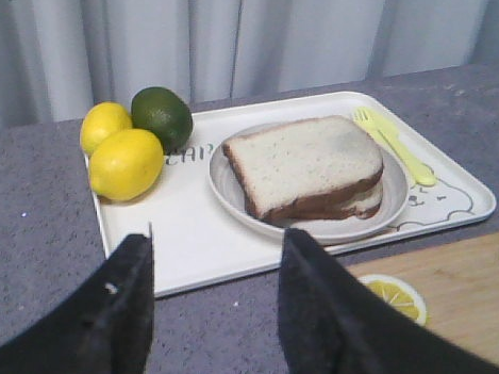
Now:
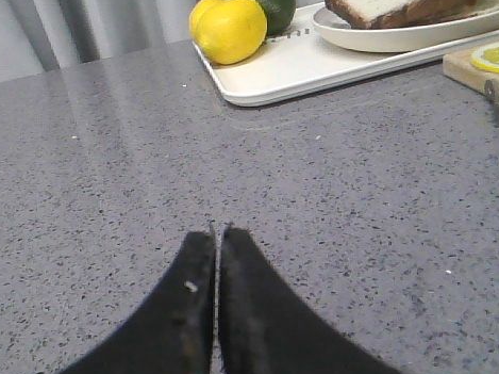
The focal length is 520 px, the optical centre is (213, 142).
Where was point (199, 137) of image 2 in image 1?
hidden
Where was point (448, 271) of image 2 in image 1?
out of view
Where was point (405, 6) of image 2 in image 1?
[296, 200]
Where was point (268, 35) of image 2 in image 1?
[163, 151]
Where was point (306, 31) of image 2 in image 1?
[201, 153]
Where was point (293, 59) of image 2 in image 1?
[184, 210]
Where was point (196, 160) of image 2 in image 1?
out of view
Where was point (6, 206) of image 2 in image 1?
out of view
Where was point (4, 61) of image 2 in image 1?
out of view
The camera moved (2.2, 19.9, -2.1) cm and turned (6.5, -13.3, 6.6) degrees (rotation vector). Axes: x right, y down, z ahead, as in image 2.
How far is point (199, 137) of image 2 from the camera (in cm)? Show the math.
Same point in image 1: hidden, so can't triangulate
Depth by eye ≈ 39.0 cm
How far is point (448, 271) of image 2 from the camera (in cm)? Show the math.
Same point in image 1: out of view, so can't triangulate
Depth by eye ≈ 21.4 cm
